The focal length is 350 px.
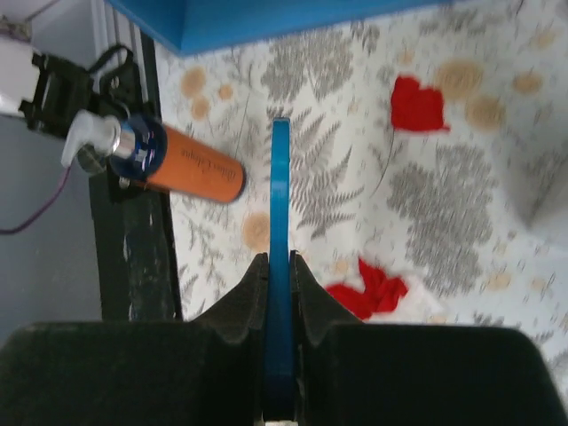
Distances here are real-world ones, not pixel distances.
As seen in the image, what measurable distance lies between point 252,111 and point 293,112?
0.169 feet

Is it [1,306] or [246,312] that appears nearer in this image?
[246,312]

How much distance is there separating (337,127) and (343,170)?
0.151 ft

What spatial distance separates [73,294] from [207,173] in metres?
0.316

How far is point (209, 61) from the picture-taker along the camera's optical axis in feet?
1.419

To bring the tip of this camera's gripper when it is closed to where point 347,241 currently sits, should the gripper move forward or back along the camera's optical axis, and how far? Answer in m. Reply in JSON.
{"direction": "forward", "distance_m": 0.184}

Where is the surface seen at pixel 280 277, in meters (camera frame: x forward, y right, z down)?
(0.119, -0.001, 0.021)

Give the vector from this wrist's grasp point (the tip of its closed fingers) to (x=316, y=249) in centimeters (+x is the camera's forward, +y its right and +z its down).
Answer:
(19.6, 3.3, 1.3)

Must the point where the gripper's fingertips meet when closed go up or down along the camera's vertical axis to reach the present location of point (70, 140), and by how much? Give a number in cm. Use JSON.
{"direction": "up", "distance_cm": 7.2}

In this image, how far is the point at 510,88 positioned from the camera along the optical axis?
11.48 inches

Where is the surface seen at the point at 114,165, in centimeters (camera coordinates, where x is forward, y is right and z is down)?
(27.3, -13.4, -4.0)

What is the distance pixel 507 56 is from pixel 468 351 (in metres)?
0.350

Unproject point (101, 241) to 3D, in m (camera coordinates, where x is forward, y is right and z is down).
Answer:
(0.473, -0.249, 0.034)

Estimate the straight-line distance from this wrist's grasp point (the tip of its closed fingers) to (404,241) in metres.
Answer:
0.196

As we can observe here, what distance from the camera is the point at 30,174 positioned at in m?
0.561

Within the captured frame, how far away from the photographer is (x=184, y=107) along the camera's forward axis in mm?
440

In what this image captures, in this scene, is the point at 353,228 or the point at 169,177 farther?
the point at 353,228

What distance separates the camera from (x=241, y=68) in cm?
41.0

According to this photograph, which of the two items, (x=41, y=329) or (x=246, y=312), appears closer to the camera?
(x=41, y=329)

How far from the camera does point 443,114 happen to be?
0.311 meters

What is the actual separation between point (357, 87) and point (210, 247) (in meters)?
0.232

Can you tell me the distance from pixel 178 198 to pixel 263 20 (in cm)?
22.8

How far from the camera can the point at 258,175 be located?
38.3cm

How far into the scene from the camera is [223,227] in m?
0.394

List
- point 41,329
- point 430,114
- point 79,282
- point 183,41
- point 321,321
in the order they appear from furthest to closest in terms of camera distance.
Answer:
point 79,282, point 183,41, point 430,114, point 321,321, point 41,329

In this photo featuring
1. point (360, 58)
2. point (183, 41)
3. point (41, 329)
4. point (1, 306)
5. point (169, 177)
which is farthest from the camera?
point (1, 306)

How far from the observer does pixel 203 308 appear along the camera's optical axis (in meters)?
0.391
